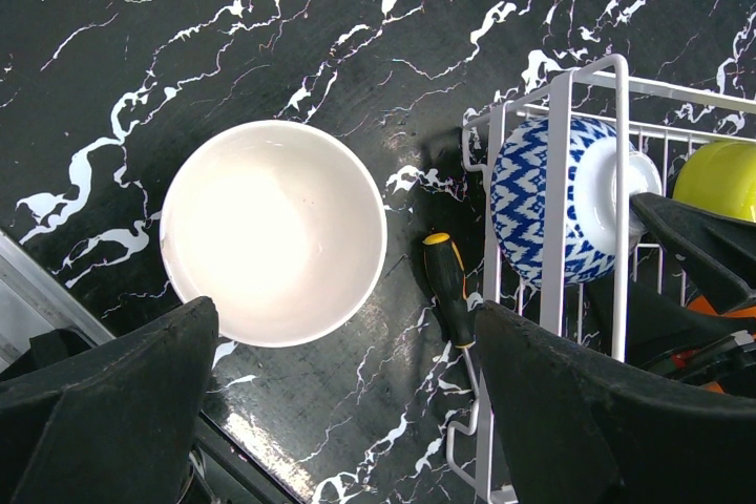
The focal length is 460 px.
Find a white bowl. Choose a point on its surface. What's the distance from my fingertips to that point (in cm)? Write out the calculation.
Where the fingertips would meet: pixel (344, 310), depth ≈ 14.9 cm
White bowl: pixel (275, 235), depth ≈ 28.5 cm
Ahead = object depth - fingertip depth = 28.5 - 14.9 = 13.6 cm
Right of the fingertips ≈ -4.5 cm
Down from the fingertips ≈ -3.1 cm
Total distance = √(ahead² + right² + down²) = √(13.6² + (-4.5)² + (-3.1)²) = 14.7 cm
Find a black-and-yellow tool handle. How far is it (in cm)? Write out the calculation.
Position in the image: (444, 270)
Opposite edges: (437, 233), (460, 347)
Apparent size = √((460 - 437)² + (347 - 233)²) = 116 px
Actual size ≈ 8.5 cm
Depth = focal length × actual size / apparent size = 460 × 8.5 / 116 = 33.7 cm
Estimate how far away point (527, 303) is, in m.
0.36
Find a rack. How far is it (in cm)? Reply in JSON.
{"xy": [590, 76], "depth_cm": 23.2}
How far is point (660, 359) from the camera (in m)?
0.27
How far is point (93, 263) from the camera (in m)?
0.26
